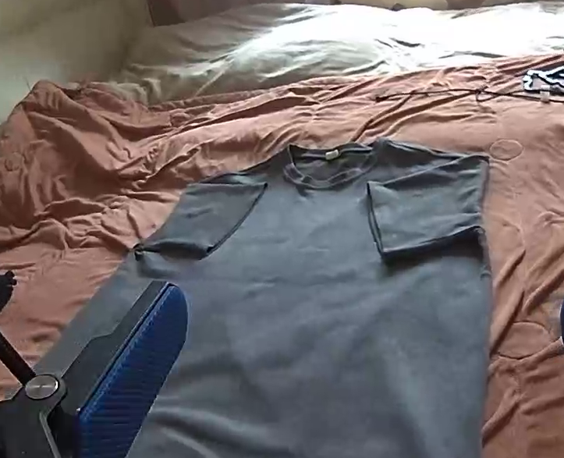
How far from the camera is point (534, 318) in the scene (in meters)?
0.453

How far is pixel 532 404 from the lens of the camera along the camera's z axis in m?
0.372

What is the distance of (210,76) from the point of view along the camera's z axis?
131.1 centimetres

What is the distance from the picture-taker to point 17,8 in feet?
4.268

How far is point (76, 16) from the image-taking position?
1.539m

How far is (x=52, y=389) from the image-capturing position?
8.0 centimetres

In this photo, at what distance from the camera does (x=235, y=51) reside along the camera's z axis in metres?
1.391

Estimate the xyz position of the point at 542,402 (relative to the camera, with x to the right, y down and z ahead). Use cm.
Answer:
(21.6, 16.0, 37.0)

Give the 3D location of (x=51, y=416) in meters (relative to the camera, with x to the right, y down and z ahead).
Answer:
(-0.041, 0.033, 0.075)

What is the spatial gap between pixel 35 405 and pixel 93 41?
1814mm

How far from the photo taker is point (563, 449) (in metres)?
0.325

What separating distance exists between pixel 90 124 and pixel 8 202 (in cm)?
28.8

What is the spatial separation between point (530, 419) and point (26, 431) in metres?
0.404

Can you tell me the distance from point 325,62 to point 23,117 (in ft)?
2.686

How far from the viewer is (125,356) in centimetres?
9.0

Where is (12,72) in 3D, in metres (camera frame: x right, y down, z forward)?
(-0.843, -0.429, 1.291)
